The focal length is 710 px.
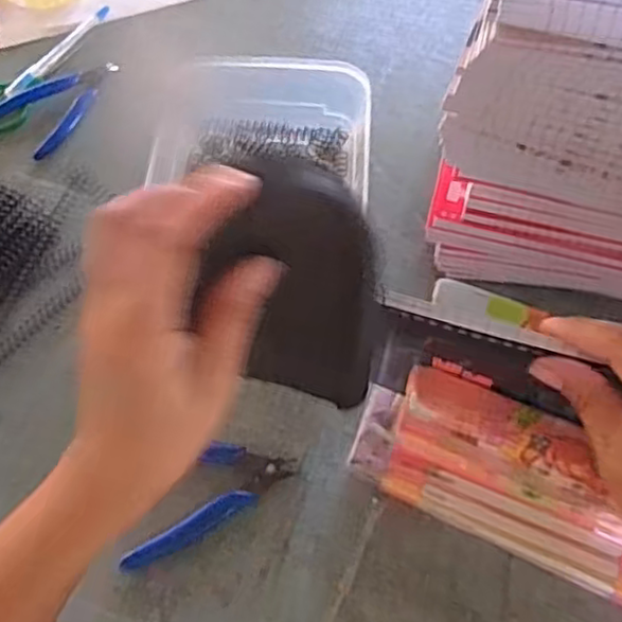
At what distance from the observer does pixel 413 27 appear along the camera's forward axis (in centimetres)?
65.6

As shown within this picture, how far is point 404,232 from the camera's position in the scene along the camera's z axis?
22.16 inches

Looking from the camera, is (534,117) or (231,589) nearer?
(534,117)

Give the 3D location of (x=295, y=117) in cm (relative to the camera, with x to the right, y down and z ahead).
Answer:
(-1.4, -16.3, 58.2)

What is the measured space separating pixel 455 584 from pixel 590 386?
0.641 feet

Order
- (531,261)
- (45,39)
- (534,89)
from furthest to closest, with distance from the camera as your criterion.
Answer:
1. (45,39)
2. (531,261)
3. (534,89)

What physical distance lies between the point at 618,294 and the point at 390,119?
8.74 inches

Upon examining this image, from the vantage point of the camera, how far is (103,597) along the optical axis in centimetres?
44.0

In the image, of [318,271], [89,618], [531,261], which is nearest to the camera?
[318,271]

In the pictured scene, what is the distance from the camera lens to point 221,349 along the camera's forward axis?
28.9 centimetres

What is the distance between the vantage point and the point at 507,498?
1.489 feet

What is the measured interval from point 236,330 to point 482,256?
282mm

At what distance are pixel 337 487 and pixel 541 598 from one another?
0.410ft

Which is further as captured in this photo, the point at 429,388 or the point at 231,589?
the point at 231,589

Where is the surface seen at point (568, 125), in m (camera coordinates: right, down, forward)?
(0.129, -0.097, 0.380)

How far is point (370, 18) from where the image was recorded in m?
0.667

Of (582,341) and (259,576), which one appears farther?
(259,576)

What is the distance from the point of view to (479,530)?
456 mm

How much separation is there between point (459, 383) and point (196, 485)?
7.45 inches

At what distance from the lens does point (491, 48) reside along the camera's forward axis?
0.354 metres

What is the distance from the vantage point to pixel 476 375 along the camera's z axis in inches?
14.94

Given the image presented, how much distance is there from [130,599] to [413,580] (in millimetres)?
170

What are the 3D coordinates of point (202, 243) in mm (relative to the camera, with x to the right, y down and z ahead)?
(-42, -27, 271)
